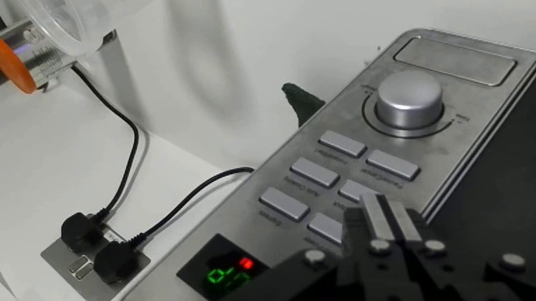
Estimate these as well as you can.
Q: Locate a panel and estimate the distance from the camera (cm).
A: 452,51, 24.9 cm
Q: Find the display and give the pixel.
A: 218,271
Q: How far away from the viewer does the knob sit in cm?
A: 21.0
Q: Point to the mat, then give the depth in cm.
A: Mat not found
